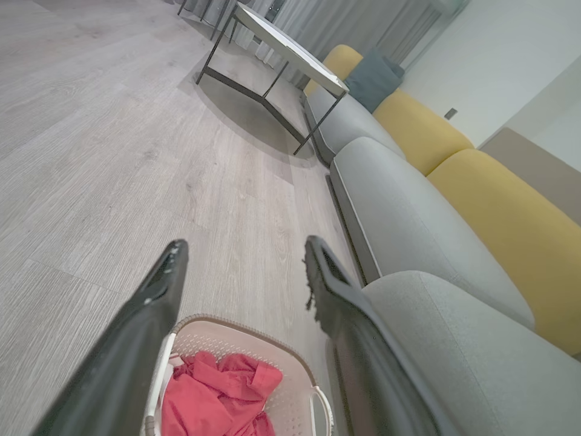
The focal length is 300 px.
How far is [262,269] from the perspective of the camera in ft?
3.018

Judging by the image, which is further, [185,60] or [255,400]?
[185,60]

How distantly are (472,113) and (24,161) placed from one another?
9.450 feet

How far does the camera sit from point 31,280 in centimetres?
48.2

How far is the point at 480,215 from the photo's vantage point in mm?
1701

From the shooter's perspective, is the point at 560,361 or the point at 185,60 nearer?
the point at 560,361

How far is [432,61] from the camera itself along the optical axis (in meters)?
3.286

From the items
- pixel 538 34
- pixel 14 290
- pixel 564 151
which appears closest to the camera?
pixel 14 290

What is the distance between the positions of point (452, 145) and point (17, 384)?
2353mm

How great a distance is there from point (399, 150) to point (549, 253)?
3.377 feet

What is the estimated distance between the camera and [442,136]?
2.128 meters

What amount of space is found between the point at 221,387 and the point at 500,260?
152.5 cm

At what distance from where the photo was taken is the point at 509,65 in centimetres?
240.0

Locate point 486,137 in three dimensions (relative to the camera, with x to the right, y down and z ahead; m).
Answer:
(1.414, -0.591, 2.267)

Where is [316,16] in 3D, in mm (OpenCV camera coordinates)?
(323, -2491, 3561)

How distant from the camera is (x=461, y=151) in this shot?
6.606ft

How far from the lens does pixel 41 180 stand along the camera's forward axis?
2.036 feet

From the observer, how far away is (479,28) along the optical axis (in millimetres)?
2905

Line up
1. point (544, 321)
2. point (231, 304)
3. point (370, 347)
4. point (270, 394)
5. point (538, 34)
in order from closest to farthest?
point (370, 347) → point (270, 394) → point (231, 304) → point (544, 321) → point (538, 34)

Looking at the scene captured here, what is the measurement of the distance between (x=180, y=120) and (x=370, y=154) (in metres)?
0.998

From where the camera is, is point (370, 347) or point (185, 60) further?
point (185, 60)

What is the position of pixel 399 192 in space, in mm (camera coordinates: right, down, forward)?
(462, -114, 1330)

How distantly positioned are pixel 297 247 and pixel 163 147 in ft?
2.041
